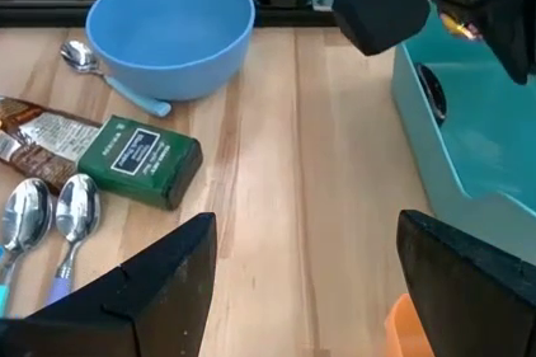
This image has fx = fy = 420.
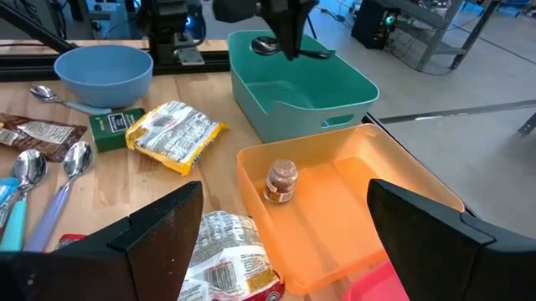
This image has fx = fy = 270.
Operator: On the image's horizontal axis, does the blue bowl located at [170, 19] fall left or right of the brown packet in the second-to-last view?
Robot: right
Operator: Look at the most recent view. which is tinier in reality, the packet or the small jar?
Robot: the small jar
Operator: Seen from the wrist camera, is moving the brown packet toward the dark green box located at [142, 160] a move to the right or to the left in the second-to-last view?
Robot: right
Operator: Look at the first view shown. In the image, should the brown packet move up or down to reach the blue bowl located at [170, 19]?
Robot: up
